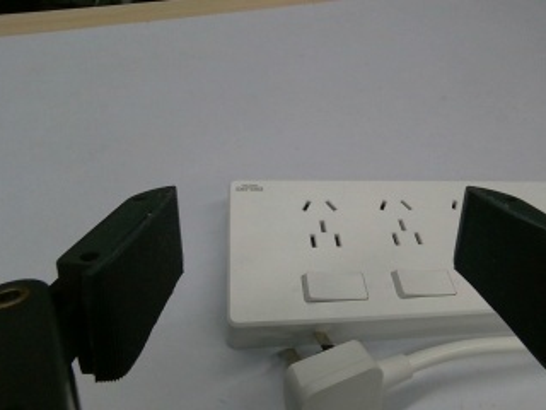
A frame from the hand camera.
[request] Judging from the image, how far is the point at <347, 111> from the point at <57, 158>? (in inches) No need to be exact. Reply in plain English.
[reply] The distance from the point at <347, 111> to the point at <57, 158> is 9 in.
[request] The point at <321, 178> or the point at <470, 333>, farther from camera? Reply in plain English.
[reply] Of the point at <321, 178> and the point at <470, 333>, the camera is farther from the point at <321, 178>.
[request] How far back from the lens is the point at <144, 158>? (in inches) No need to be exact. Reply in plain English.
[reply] The point at <144, 158> has a depth from the camera of 10 in.
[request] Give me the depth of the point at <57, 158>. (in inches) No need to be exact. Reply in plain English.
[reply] The point at <57, 158> lies at roughly 10 in from the camera.
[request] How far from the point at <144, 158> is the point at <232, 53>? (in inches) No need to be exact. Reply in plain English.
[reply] Measured point to point, the point at <232, 53> and the point at <144, 158> are 6 in apart.
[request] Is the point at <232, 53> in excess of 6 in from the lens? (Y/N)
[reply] Y
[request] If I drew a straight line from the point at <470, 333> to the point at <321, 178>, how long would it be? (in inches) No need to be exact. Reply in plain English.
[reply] distance from the point at <470, 333> to the point at <321, 178> is roughly 5 in
